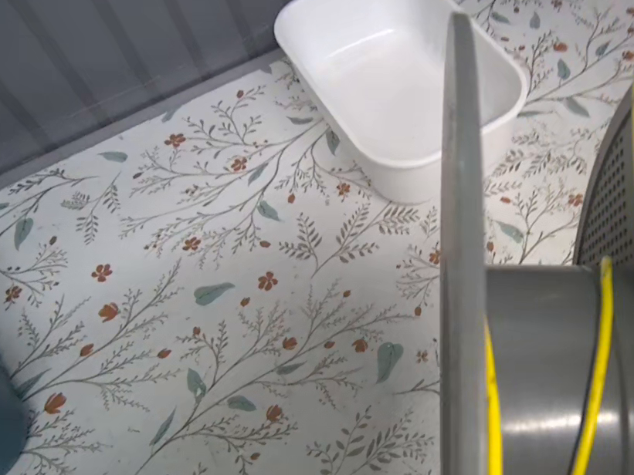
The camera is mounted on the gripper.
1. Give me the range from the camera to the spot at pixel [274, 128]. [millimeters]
568 millimeters.
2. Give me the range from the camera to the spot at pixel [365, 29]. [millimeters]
597 millimeters.
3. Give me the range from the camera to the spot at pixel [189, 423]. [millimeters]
409 millimeters.
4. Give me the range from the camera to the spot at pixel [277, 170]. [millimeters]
534 millimeters.
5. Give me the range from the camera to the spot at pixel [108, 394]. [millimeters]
440 millimeters.
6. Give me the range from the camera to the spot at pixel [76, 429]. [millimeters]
430 millimeters.
